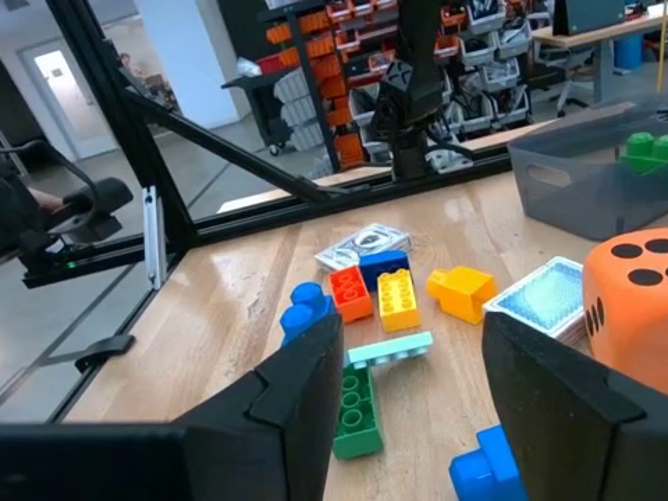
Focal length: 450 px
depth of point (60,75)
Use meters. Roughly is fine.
4.95 meters
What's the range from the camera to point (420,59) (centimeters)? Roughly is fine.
54 centimeters
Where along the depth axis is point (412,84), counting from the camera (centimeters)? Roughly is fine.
56 centimeters
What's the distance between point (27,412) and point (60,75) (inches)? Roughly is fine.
166 inches
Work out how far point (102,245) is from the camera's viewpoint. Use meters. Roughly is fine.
0.76 meters
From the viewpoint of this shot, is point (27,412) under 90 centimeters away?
no
